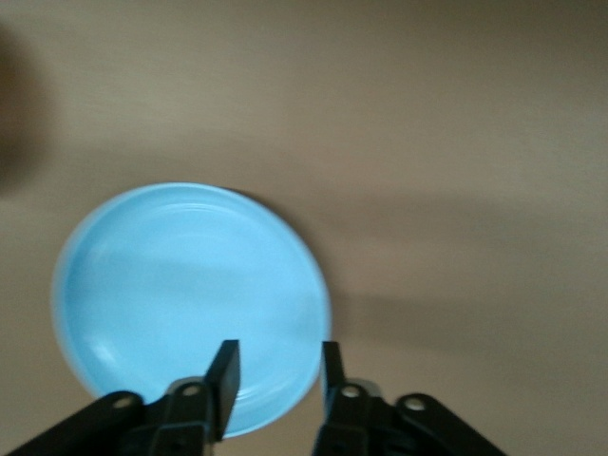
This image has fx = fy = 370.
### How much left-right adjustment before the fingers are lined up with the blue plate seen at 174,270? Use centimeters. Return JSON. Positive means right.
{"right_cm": -8.8}

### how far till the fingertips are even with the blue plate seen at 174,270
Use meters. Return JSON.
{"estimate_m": 0.116}

